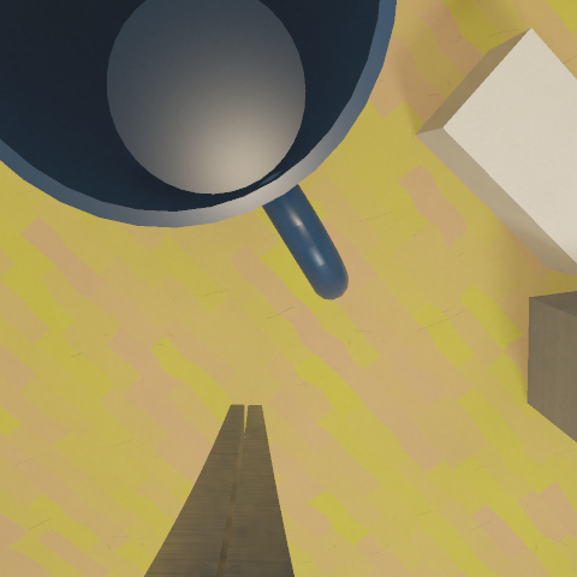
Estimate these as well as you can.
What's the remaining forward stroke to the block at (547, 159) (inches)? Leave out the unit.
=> 2.4
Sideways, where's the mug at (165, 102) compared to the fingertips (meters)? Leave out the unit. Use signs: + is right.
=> -0.034
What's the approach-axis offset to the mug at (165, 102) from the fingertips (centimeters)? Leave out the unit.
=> 7.7
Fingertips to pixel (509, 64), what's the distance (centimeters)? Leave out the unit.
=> 14.7
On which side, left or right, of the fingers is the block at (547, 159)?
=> right
